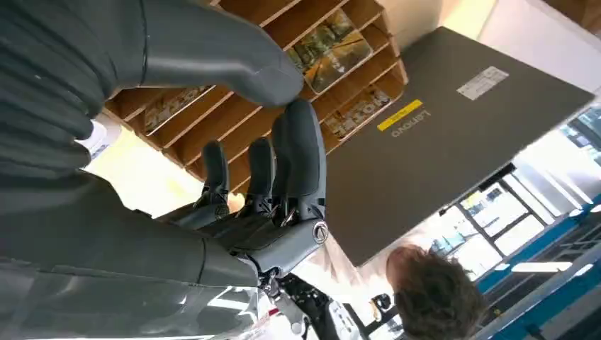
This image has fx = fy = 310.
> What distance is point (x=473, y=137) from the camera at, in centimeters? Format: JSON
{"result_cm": 38.6}
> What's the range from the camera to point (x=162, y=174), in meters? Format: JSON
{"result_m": 0.427}
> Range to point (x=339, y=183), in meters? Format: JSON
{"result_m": 0.410}
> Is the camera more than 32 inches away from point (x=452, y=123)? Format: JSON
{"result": false}
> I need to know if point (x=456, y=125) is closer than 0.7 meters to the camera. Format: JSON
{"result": true}
